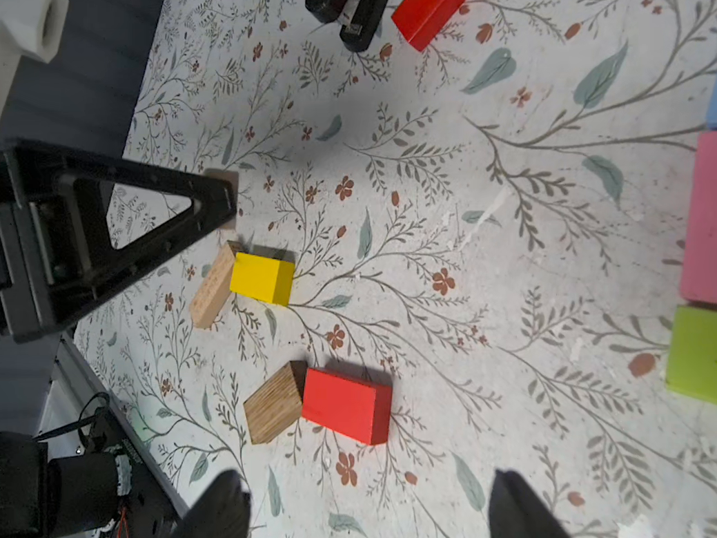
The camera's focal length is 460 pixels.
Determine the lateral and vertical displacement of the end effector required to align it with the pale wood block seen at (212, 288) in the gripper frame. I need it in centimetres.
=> The alignment correction needed for the pale wood block seen at (212, 288) in the tool frame is 14 cm left and 13 cm down.
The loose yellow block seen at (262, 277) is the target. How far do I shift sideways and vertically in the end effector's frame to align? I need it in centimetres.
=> Shift 8 cm left and 10 cm down.
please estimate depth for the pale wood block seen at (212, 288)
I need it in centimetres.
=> Somewhere near 39 cm.
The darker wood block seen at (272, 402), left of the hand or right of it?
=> The answer is left.
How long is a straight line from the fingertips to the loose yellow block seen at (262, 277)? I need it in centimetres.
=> About 27 cm straight-line.
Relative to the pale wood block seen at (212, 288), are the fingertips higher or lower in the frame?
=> The fingertips are lower in the frame.
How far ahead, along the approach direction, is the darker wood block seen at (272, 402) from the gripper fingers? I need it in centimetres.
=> That'd be 17 cm.
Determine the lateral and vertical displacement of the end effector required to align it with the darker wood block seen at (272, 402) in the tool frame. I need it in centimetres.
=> It's 7 cm left and 15 cm down in the gripper's frame.
